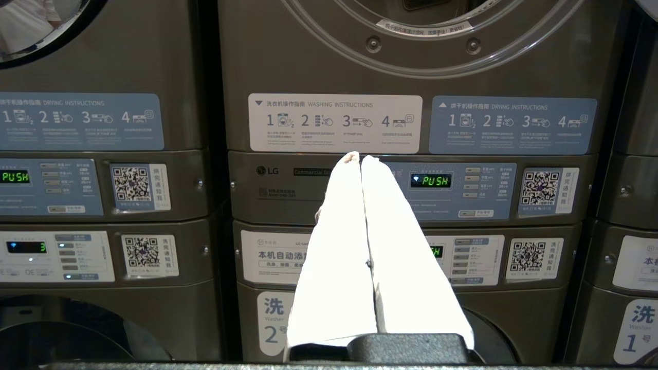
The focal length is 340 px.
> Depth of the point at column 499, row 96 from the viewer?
21.6 inches
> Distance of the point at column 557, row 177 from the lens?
23.4 inches
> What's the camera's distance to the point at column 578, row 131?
22.6 inches
